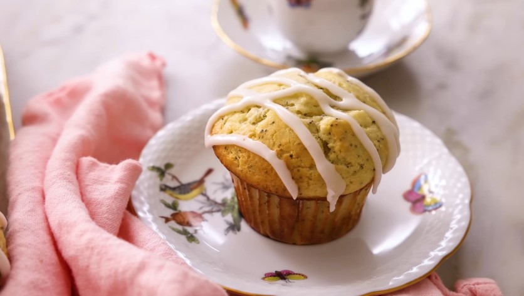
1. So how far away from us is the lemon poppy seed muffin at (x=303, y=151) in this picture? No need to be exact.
34 centimetres.
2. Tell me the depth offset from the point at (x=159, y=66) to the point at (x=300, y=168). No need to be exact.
-13 centimetres.
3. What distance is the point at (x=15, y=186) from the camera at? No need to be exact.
35 centimetres.
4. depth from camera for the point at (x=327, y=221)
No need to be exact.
36 centimetres.
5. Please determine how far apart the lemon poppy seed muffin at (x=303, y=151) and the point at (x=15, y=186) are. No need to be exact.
12 centimetres.
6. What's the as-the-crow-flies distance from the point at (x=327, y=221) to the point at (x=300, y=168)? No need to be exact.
3 centimetres.
